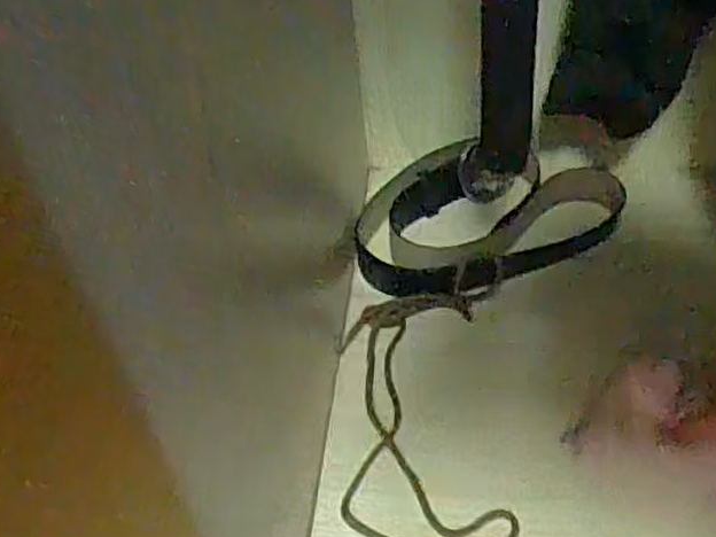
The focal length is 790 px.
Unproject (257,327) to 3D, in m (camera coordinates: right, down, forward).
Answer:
(-0.111, 0.066, 0.895)

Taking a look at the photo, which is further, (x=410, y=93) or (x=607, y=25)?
(x=410, y=93)

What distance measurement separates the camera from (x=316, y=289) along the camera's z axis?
2.798 ft

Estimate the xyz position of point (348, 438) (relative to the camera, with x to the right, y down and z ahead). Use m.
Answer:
(-0.007, 0.123, 0.575)

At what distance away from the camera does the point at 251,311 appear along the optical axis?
0.883m

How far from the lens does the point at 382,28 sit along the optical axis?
641 millimetres

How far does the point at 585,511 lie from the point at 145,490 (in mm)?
572

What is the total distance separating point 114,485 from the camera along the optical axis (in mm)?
914

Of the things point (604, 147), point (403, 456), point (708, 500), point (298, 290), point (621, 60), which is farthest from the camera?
point (298, 290)

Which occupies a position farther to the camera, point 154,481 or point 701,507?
point 154,481

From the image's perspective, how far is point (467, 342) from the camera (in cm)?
65.0

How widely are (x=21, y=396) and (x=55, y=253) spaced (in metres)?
0.165

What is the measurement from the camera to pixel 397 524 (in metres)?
0.530

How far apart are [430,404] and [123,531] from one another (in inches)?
19.04

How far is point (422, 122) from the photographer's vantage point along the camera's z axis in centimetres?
75.6

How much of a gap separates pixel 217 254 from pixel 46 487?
1.043 feet

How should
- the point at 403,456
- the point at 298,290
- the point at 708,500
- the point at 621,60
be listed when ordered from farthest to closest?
the point at 298,290
the point at 621,60
the point at 403,456
the point at 708,500

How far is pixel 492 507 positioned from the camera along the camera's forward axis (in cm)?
53.4

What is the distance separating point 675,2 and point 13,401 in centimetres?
75.3

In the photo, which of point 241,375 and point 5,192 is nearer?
point 5,192

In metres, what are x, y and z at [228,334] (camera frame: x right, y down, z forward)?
(-0.142, 0.073, 0.894)

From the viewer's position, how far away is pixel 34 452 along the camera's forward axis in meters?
0.884

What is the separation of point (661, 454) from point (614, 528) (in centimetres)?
5.6
